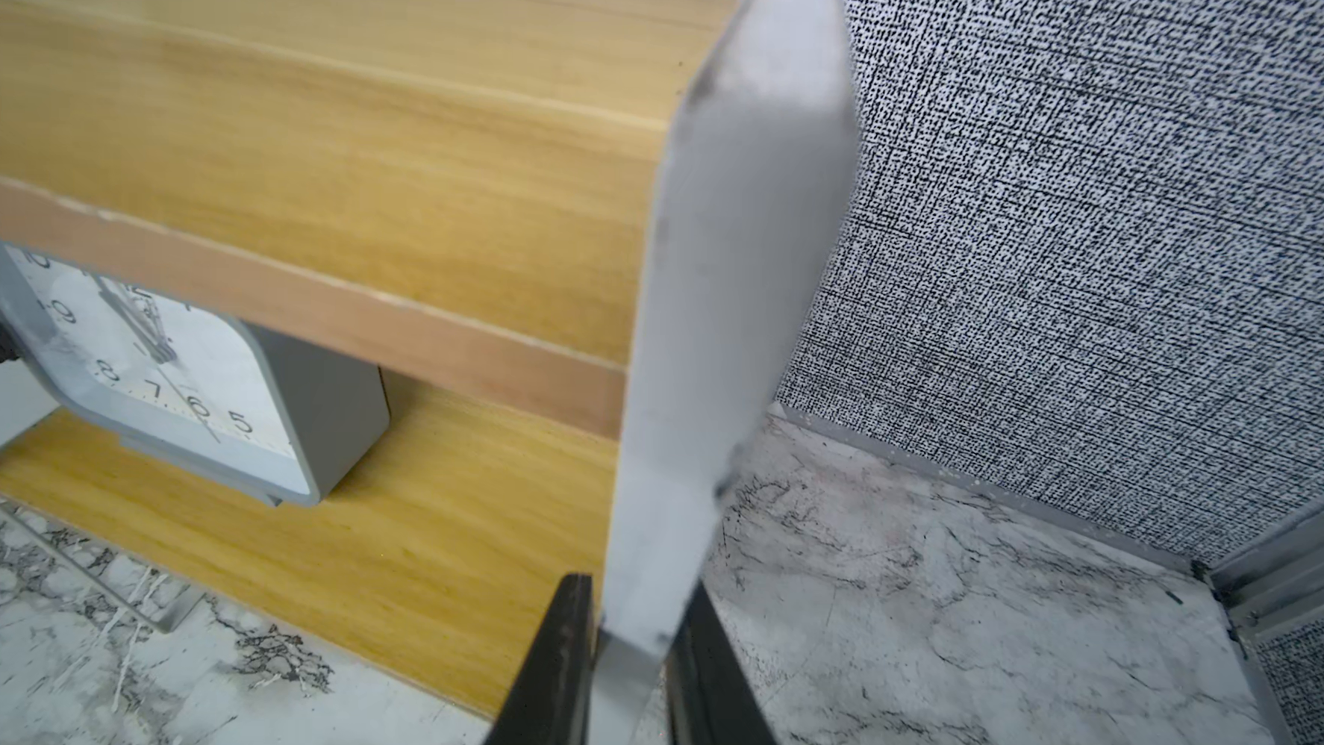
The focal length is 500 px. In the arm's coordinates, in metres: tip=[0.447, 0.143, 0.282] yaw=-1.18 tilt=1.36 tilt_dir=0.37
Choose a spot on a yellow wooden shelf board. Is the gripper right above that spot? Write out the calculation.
Yellow wooden shelf board: pixel (325, 127)
Where the gripper would land: (632, 603)
Error right in the image ≈ -0.066 m
Error up in the image ≈ 0.055 m
Image right, in the arm's axes = (cos(yaw), sin(yaw)) = (cos(-1.18), sin(-1.18)) = (0.381, -0.925)
Image up, in the arm's axes = (-sin(yaw), cos(yaw)) = (0.925, 0.381)
Move = error right · image right + error up · image up = -0.066 · (0.381, -0.925) + 0.055 · (0.925, 0.381) = (0.026, 0.082) m
Goal = tip + move = (0.447, 0.143) + (0.026, 0.082) = (0.473, 0.225) m
Length of the move = √(0.026² + 0.082²) = 0.086 m
Lined up (within 0.02 m)? 0.086 ≥ 0.02, so no
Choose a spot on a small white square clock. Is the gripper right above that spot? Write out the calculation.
Small white square clock: pixel (216, 394)
Where the gripper would land: (632, 603)
Error right in the image ≈ -0.160 m
Error up in the image ≈ 0.093 m
Image right, in the arm's axes = (cos(yaw), sin(yaw)) = (cos(-1.18), sin(-1.18)) = (0.381, -0.925)
Image up, in the arm's axes = (-sin(yaw), cos(yaw)) = (0.925, 0.381)
Move = error right · image right + error up · image up = -0.160 · (0.381, -0.925) + 0.093 · (0.925, 0.381) = (0.025, 0.183) m
Goal = tip + move = (0.447, 0.143) + (0.025, 0.183) = (0.472, 0.326) m
Length of the move = √(0.025² + 0.183²) = 0.185 m
Lined up (within 0.02 m)? 0.185 ≥ 0.02, so no
